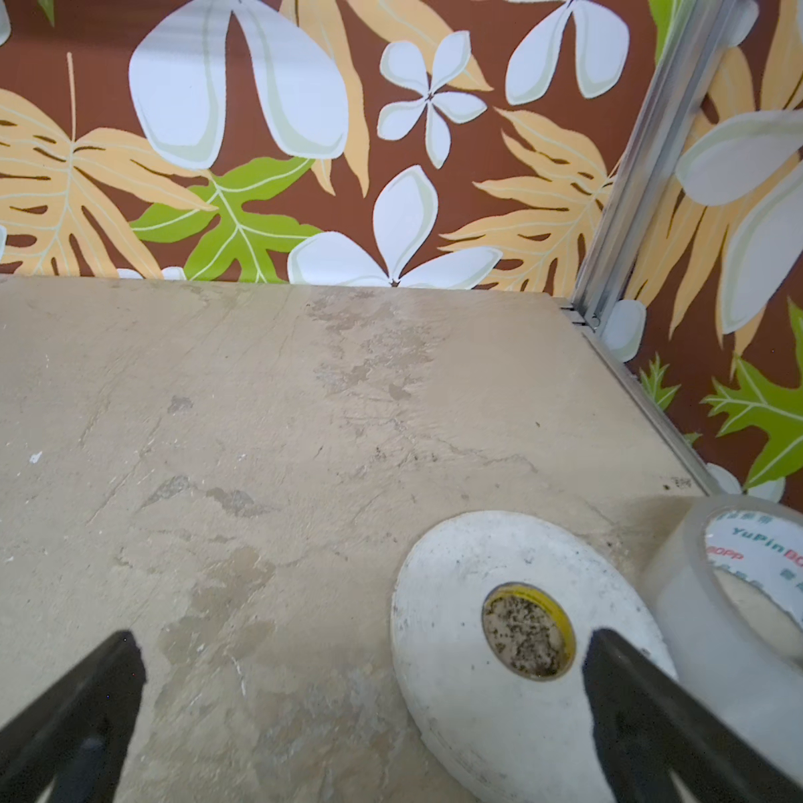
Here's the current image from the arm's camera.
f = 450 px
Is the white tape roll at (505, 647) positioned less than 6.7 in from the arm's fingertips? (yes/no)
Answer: Yes.
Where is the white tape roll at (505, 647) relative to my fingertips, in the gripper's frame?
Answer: Right by 2.5 in, then down by 3.6 in, then forward by 2.8 in.
